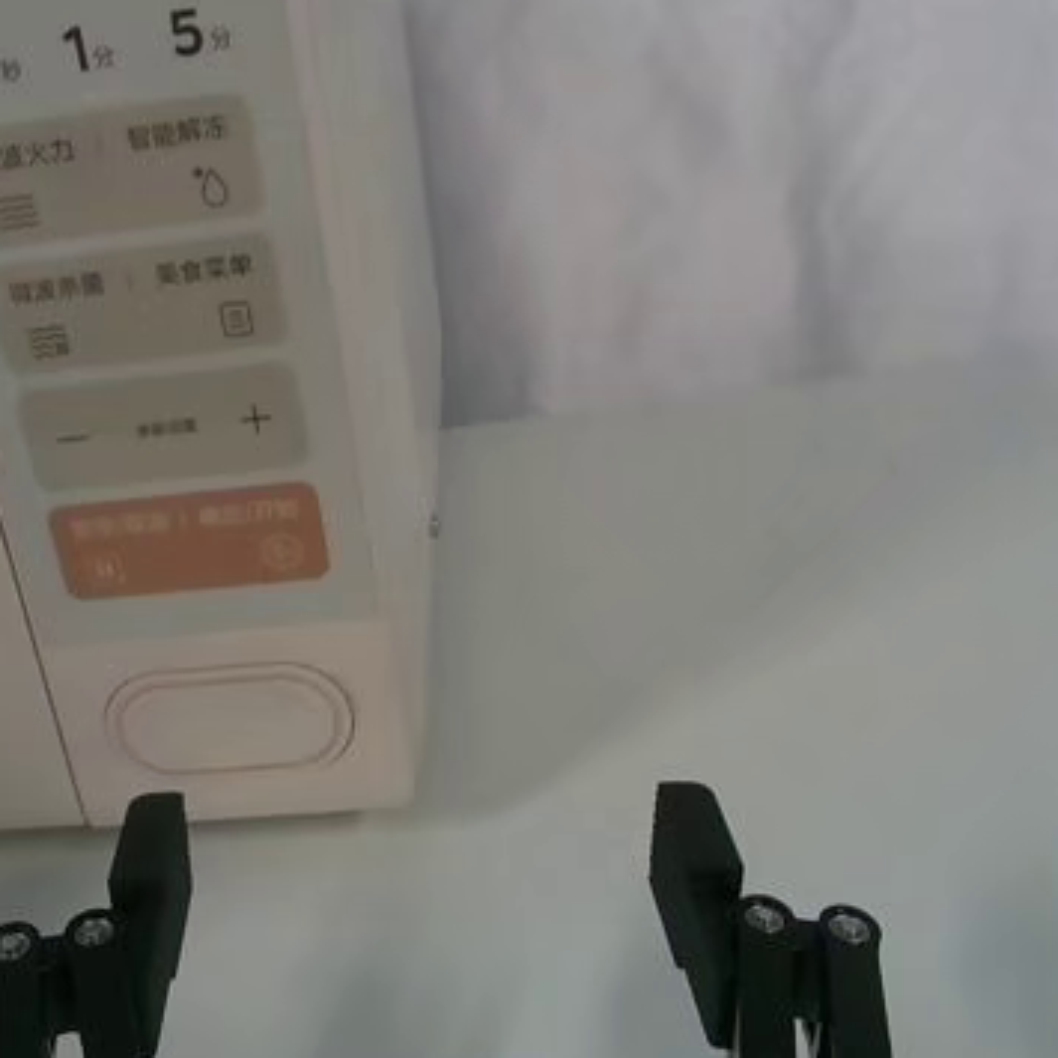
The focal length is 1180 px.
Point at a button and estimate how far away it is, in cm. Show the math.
Location: (233, 722)
Opposite edges: (115, 730), (349, 709)
Apparent size = √((349 − 115)² + (730 − 709)²) = 235 px
Real size ≈ 5.4 cm
Distance = focal length × real size ÷ apparent size = 1180 × 5.4 ÷ 235 = 27.1 cm
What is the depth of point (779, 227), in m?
0.569
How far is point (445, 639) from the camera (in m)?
0.365
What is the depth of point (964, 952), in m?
0.233
